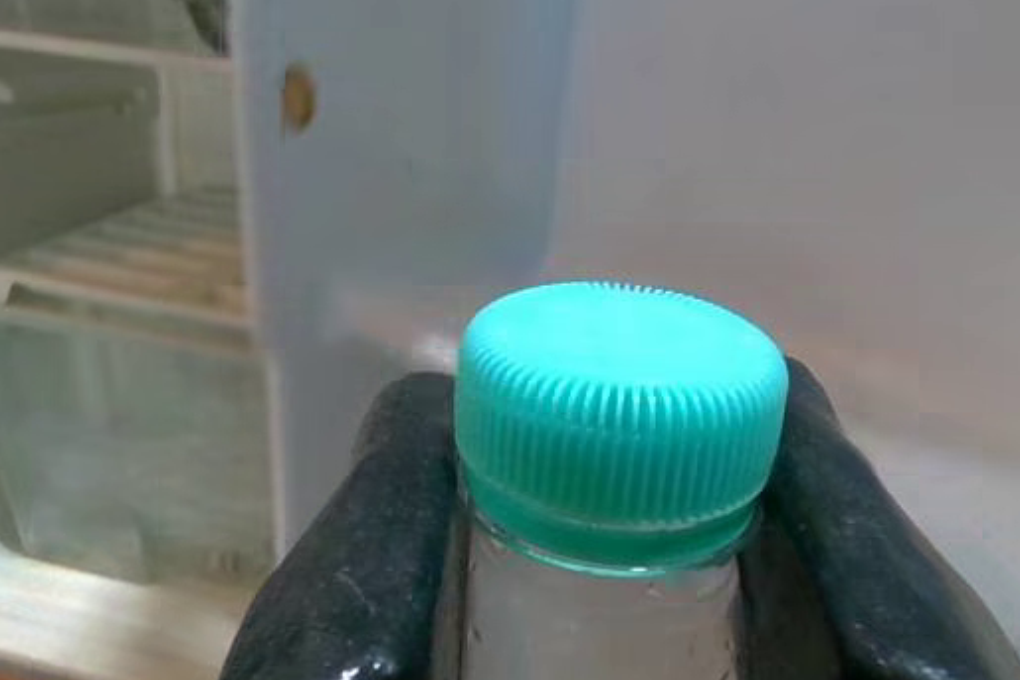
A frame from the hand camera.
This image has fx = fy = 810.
The real-world width of the green cap at column 620, row 409 is close to 1.1 in.
The distance between the lens and the green cap at column 620, row 409 is 2.4 in.
